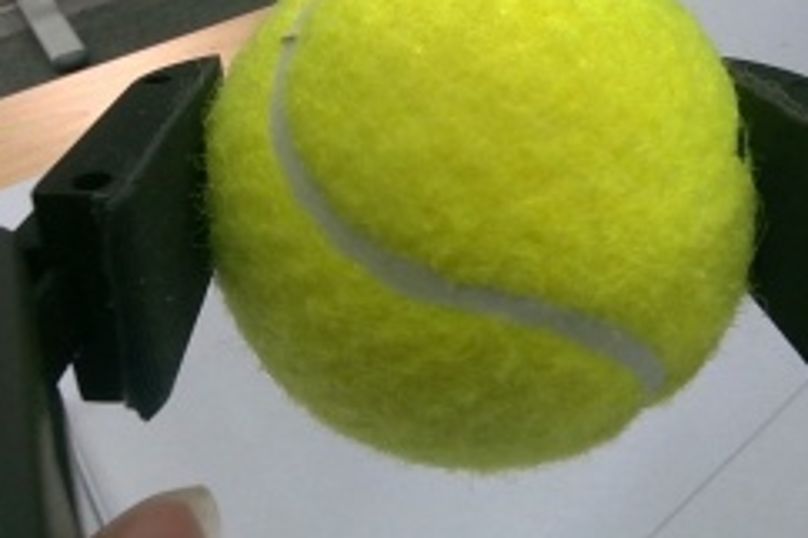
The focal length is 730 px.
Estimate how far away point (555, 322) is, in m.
0.080
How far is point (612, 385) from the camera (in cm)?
8.4
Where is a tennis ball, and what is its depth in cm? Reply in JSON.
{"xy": [482, 192], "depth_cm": 7.8}
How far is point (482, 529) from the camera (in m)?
0.254
